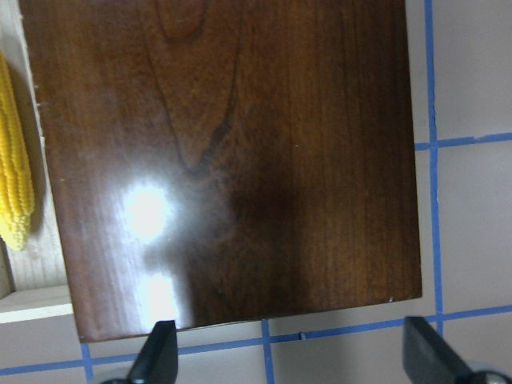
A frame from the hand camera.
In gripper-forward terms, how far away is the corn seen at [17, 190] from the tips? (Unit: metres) 0.162 metres
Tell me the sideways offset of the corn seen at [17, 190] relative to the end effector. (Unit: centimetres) 22.1 centimetres left
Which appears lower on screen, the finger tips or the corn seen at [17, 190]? the finger tips
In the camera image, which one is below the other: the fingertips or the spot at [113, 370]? the spot at [113, 370]
